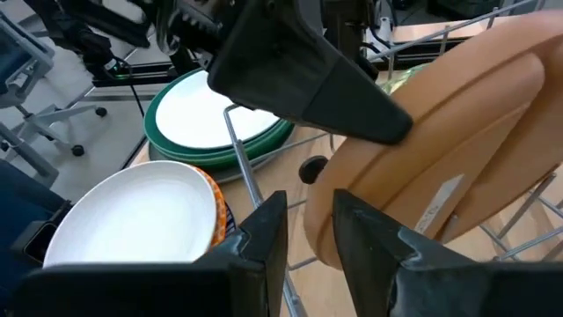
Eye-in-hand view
Turning the photo upside down by flipping it top to bottom, on which side would the white label @ (450, 184) appear, right or left? -> Right.
To move the white label @ (450, 184) toward the middle of the image, do I slide it right or left? -> Left.
